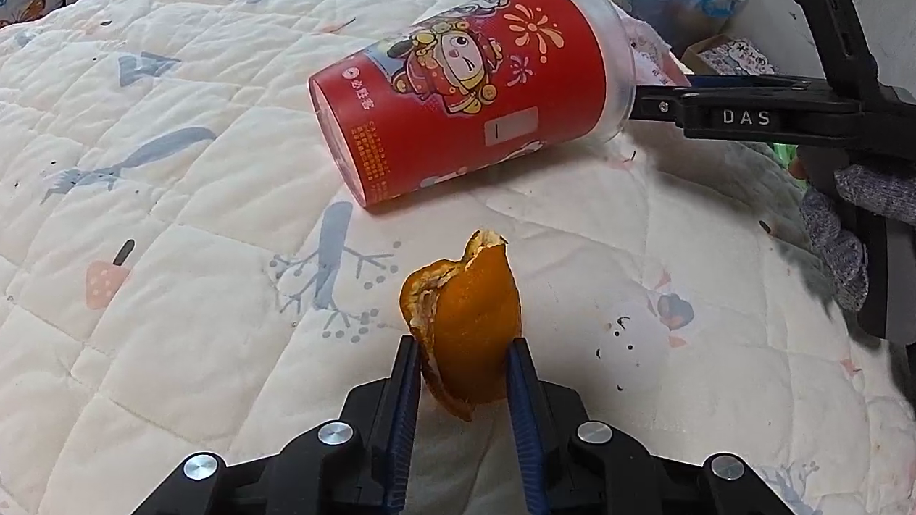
[INFO] the red paper cup seen at (526, 67) range from camera: 15 centimetres
[INFO] camera depth of the white quilt seen at (143, 87): 21 centimetres
[INFO] breadth of the orange peel seen at (461, 309): 3 centimetres
[INFO] range the orange peel seen at (461, 309) to the white quilt seen at (143, 87): 24 centimetres
